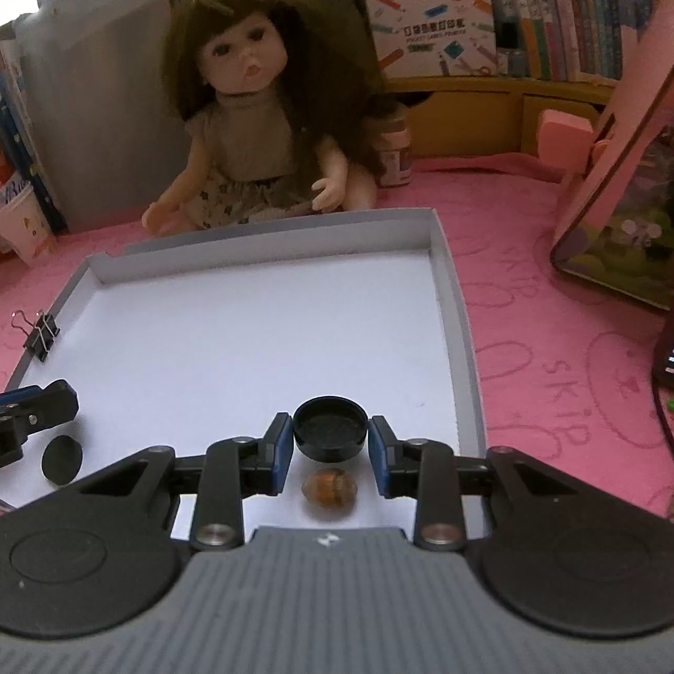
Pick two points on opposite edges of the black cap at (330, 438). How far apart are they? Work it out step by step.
True size ≈ 3.0 cm
Opposite edges: (330, 396), (330, 463)
Size in pixels = 463 - 396 = 67 px
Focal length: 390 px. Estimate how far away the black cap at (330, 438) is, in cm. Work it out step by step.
Distance from the camera = focal length · true size / size in pixels = 390 · 3.0 / 67 = 17.5 cm
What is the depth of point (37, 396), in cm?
16.9
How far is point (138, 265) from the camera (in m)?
0.298
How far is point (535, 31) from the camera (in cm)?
24.7
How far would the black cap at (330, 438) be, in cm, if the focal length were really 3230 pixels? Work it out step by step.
Distance from the camera = focal length · true size / size in pixels = 3230 · 3.0 / 67 = 144.6 cm
